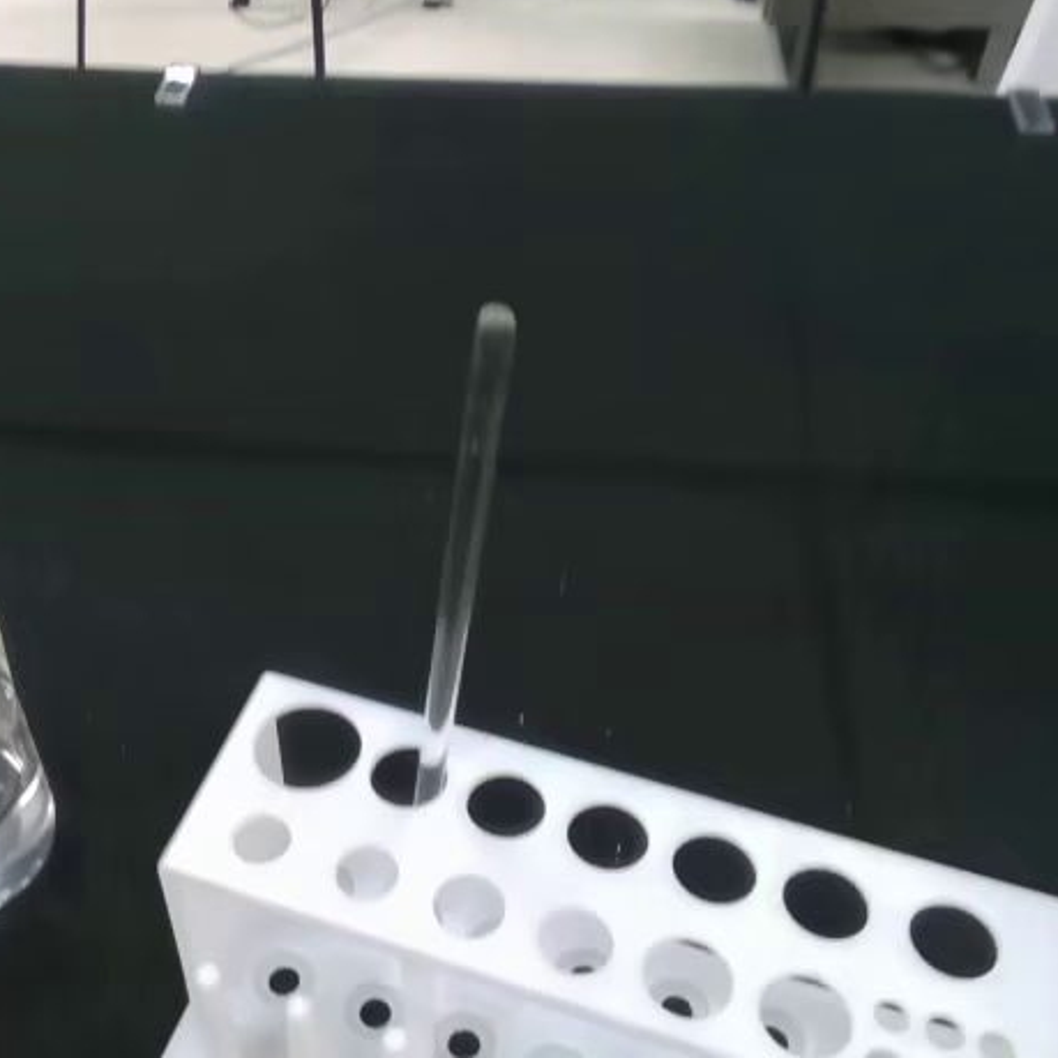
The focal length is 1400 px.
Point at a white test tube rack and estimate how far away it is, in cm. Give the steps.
Location: (607, 897)
Edge pixels: (160, 865), (941, 865)
Size in pixels = 941 − 160 = 781 px
Real size ≈ 20.4 cm
Distance = focal length × real size / size in pixels = 1400 × 20.4 / 781 = 36.6 cm
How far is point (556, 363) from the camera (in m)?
0.663
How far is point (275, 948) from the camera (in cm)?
43.9
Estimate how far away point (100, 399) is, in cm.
64.9
